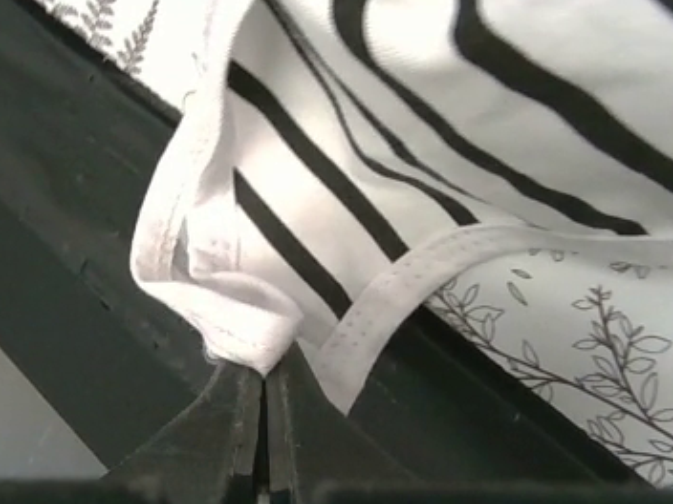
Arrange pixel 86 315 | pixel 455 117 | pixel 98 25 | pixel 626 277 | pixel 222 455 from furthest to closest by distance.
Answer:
pixel 86 315, pixel 98 25, pixel 626 277, pixel 455 117, pixel 222 455

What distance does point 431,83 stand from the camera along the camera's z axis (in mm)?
103

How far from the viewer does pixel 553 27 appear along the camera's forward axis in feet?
0.299

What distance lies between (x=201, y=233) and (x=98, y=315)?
0.278 feet

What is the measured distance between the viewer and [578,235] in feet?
0.481

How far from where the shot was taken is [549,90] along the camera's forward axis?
9.8cm

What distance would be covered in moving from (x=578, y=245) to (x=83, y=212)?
152 millimetres

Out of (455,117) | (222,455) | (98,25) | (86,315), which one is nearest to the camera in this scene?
(222,455)

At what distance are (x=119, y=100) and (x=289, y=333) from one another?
0.115 m

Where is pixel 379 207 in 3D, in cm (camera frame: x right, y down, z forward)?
(0.9, -0.9, 15.8)

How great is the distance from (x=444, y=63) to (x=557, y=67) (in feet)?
0.046

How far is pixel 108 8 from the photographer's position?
0.209 meters

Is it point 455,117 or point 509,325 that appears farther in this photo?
point 509,325

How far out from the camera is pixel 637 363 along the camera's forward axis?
0.499 feet

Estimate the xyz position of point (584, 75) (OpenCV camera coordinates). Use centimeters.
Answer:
(3.0, -2.2, 9.5)

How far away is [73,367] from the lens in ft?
0.826

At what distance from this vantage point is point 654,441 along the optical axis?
0.503 feet

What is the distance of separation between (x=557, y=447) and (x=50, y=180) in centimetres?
17.2

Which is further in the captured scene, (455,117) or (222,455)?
(455,117)

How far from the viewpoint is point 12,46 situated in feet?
0.774

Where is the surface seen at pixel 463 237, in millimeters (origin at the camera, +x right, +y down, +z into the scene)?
(25, -3, 154)

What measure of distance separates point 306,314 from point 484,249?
0.134ft

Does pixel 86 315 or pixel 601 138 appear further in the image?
pixel 86 315
